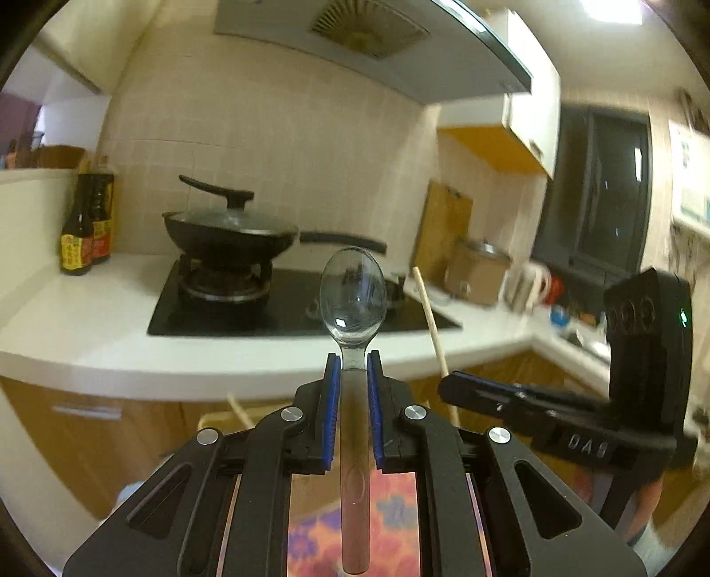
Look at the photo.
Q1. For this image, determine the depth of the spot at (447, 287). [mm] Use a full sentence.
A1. The distance between the lens and the spot at (447, 287) is 1078mm.

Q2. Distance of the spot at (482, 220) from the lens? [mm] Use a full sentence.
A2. The spot at (482, 220) has a depth from the camera of 1352mm.

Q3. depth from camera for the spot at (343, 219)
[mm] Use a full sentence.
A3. The distance between the lens and the spot at (343, 219) is 978mm.

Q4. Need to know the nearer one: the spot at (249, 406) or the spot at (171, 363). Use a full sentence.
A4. Between the spot at (249, 406) and the spot at (171, 363), the one more in the foreground is the spot at (171, 363).

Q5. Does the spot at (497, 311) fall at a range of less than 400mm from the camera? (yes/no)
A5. No.

